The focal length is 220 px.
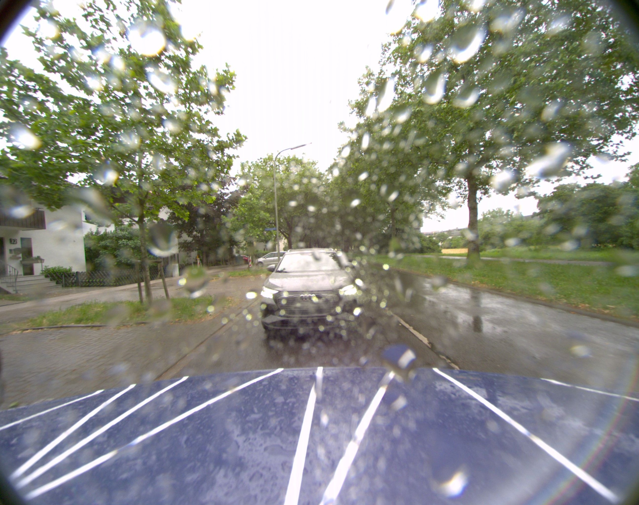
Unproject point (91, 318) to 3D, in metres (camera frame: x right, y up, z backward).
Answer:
(-6.01, -1.66, -5.87)

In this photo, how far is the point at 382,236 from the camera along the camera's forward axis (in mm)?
60644

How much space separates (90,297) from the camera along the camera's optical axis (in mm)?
9742

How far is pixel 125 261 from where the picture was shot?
45.9 feet

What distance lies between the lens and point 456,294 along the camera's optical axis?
9.25m

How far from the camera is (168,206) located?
6.64 metres

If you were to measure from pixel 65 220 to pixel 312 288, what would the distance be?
19553 millimetres

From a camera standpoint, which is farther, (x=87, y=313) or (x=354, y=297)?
(x=87, y=313)

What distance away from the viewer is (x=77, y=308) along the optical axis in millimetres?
7662

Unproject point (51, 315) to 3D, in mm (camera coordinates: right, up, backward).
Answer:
(-7125, -1597, -5933)

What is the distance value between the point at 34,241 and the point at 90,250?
10408mm

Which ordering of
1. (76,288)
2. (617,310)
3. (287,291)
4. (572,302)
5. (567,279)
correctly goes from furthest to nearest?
(76,288), (567,279), (572,302), (617,310), (287,291)

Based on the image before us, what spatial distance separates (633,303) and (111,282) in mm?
22297

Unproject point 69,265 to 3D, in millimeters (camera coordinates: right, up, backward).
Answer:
(-16256, -651, -14543)

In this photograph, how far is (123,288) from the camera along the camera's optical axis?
40.6 feet

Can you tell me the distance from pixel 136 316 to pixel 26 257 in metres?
13.6

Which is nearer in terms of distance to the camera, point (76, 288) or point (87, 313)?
point (87, 313)

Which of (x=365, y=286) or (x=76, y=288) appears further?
(x=76, y=288)

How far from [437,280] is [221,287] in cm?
1066

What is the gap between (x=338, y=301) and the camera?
12.5 feet

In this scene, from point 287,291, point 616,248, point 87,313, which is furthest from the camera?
point 616,248

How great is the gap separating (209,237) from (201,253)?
5110mm

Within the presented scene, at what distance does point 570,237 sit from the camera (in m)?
23.4
